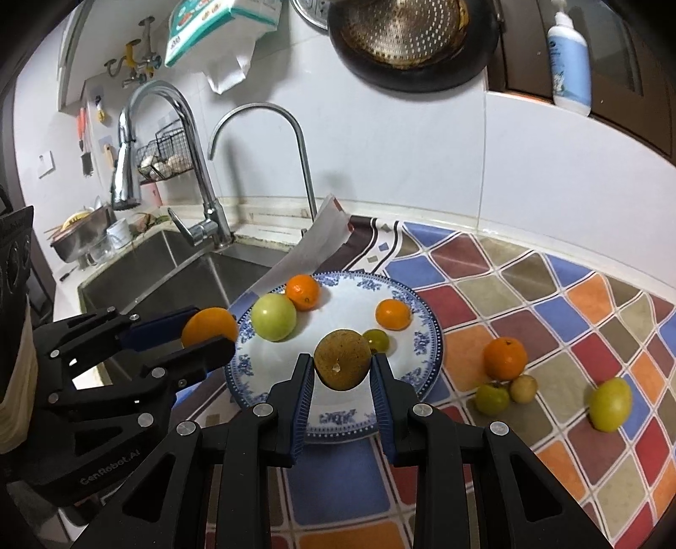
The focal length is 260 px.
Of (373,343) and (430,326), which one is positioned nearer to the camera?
(373,343)

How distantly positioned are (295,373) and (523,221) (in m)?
0.362

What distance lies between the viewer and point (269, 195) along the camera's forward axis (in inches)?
20.34

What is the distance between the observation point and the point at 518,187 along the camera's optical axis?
273 millimetres

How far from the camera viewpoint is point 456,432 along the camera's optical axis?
0.065 metres

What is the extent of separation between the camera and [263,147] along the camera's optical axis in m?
0.445

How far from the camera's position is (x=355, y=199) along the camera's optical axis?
42.5cm

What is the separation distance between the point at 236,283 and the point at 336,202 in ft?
0.692

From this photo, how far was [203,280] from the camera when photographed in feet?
1.445

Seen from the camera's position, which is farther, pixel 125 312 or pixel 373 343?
pixel 125 312

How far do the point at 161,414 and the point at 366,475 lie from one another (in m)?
0.149

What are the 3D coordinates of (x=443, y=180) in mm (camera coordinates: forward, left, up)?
(329, -145, 157)

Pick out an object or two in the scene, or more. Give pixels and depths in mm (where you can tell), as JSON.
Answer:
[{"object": "brown fruit", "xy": [343, 359], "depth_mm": 110}, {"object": "green apple", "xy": [273, 317], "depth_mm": 253}, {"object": "yellow-green fruit", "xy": [609, 404]}, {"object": "counter", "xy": [549, 296], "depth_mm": 274}]

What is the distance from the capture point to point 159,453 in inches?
1.97

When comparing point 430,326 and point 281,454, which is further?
point 430,326

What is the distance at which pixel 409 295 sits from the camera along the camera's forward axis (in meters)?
0.293

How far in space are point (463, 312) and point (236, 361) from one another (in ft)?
0.828

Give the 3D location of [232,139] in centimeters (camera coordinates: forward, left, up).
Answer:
(46.9, 24.2, 33.3)
